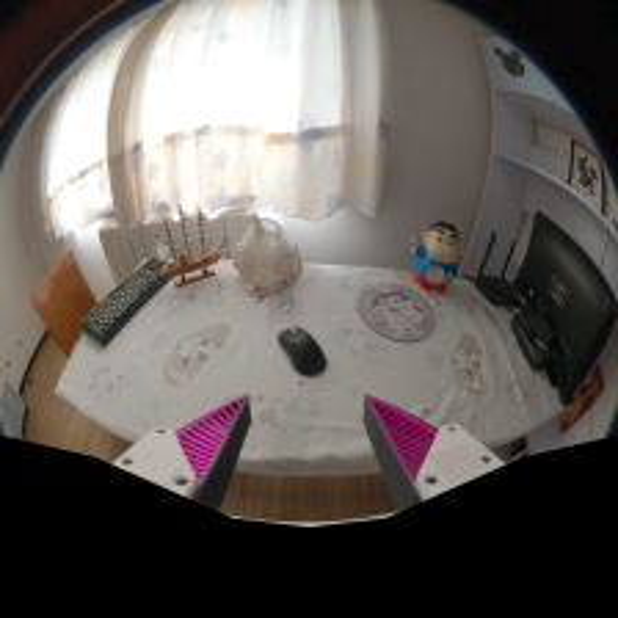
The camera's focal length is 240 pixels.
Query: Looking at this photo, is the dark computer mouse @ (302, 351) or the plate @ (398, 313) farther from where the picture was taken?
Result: the plate
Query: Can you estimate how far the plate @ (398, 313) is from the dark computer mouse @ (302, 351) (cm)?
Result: 29.6 centimetres
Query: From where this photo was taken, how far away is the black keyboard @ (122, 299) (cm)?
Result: 52.4 centimetres
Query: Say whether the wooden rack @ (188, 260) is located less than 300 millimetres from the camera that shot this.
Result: no
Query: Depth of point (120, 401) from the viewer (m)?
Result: 0.350 metres
